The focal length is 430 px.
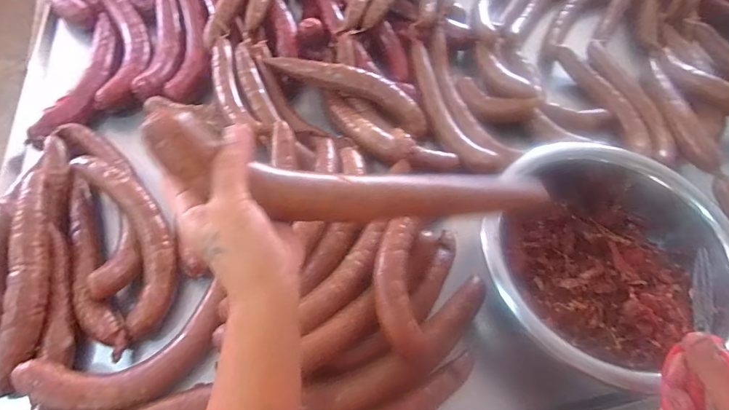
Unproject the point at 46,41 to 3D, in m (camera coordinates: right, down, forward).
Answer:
(-0.571, -0.294, 0.779)

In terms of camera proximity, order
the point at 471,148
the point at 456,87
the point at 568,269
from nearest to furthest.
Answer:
the point at 568,269 < the point at 471,148 < the point at 456,87

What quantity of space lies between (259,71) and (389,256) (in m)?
0.379

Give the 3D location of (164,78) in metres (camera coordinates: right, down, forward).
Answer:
(-0.316, -0.200, 0.684)

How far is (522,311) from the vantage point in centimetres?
44.2

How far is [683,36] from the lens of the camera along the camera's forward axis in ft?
2.710

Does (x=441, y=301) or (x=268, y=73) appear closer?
(x=441, y=301)

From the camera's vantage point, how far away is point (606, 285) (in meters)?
0.521

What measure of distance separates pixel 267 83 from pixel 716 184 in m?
0.706

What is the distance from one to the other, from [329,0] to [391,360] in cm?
60.9

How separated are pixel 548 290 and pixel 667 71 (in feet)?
1.917

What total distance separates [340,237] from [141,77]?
0.429m

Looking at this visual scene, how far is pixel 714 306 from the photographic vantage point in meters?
0.495

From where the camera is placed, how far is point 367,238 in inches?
20.42

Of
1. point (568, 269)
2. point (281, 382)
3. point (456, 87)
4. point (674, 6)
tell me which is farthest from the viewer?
point (674, 6)

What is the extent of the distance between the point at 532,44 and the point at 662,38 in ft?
0.827

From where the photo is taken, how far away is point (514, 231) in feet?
1.817

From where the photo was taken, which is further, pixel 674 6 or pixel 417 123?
pixel 674 6

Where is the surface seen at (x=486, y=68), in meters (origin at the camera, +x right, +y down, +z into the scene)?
(0.207, -0.231, 0.729)

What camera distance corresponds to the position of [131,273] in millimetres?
523

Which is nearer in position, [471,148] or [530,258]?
[530,258]

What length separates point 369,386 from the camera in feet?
1.512

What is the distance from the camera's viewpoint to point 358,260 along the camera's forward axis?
0.501m
